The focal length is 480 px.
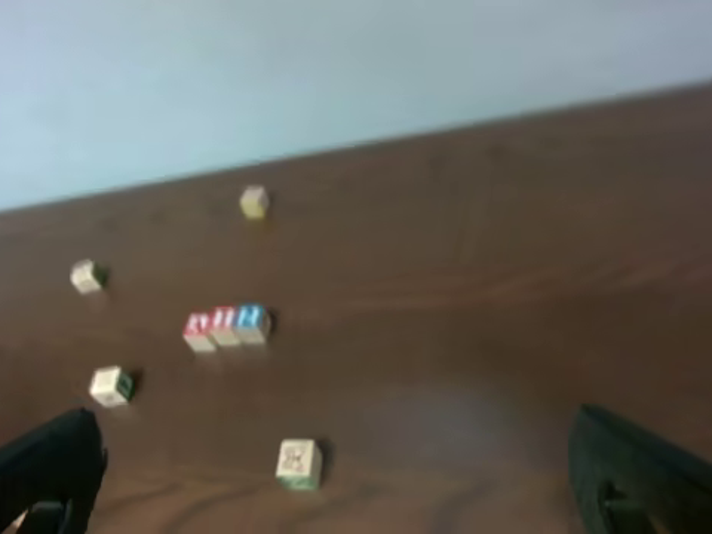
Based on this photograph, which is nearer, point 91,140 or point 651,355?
point 651,355

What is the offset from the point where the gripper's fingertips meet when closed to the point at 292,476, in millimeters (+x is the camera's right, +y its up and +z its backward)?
(-47, -139, -301)

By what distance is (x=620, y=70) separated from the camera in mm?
680

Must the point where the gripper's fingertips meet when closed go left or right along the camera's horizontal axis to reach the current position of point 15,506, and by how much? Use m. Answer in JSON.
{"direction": "left", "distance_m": 0.046}

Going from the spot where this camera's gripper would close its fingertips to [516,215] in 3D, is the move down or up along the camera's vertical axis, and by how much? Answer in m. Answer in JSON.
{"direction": "up", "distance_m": 0.096}

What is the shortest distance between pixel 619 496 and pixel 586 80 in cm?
74.0

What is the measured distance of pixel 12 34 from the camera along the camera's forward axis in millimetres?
710

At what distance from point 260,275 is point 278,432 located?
22.0cm

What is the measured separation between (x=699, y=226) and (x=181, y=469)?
578mm

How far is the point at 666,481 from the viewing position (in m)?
0.069

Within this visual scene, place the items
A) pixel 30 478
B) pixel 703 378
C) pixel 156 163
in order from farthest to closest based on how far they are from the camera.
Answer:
pixel 156 163
pixel 703 378
pixel 30 478

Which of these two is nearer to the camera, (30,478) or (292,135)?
(30,478)

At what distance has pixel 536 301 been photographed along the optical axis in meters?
0.497

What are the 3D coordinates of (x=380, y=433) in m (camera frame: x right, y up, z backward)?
(0.021, -0.150, -0.435)

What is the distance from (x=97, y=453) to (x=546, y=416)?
39.5 cm

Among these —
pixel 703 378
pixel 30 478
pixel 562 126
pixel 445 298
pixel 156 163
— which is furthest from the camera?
pixel 156 163

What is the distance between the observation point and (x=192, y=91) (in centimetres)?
75.1

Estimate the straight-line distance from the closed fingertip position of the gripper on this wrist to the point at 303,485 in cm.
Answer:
35.3

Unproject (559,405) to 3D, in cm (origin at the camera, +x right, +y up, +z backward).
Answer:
(17.2, -11.8, -42.0)

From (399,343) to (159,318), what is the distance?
1.021 feet

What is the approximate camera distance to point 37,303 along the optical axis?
2.220 ft

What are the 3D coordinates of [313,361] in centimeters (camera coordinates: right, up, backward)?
(-4.5, -9.9, -50.5)

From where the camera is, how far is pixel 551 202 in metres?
0.591

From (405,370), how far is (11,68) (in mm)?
797

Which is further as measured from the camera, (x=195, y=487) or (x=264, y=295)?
(x=264, y=295)

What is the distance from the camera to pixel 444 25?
2.151 ft

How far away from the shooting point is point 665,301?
18.40 inches
